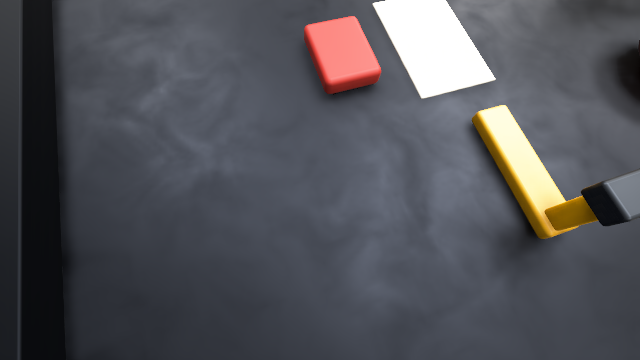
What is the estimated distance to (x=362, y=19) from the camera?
13.97 inches

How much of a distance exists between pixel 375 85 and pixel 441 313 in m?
0.223

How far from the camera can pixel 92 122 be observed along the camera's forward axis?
28.8 cm

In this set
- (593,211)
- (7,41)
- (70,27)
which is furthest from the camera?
(70,27)

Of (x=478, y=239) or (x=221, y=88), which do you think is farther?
(x=221, y=88)

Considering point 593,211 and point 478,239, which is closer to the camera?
point 593,211

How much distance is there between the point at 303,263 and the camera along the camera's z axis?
0.830ft

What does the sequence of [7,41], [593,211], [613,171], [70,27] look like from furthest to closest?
[70,27] → [613,171] → [7,41] → [593,211]

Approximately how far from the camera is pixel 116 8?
0.340 m

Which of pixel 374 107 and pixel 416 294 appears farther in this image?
pixel 374 107

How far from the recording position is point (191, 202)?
26.6 centimetres

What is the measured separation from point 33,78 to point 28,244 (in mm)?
153

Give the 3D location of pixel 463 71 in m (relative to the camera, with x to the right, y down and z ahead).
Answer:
(0.155, -0.117, 0.332)

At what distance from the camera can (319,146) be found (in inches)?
11.52

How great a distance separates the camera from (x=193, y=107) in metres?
0.300

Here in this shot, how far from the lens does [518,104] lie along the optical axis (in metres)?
0.324

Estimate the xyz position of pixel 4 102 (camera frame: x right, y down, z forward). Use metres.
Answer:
(-0.253, -0.062, 0.246)

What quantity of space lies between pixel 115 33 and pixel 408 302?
1.294 ft

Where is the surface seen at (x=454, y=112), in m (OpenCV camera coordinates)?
(0.138, -0.069, 0.316)

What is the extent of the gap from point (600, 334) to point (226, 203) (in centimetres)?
32.5

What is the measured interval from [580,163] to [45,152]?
19.30 inches

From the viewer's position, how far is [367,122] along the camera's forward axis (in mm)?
305

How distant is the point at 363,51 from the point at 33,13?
0.323 m
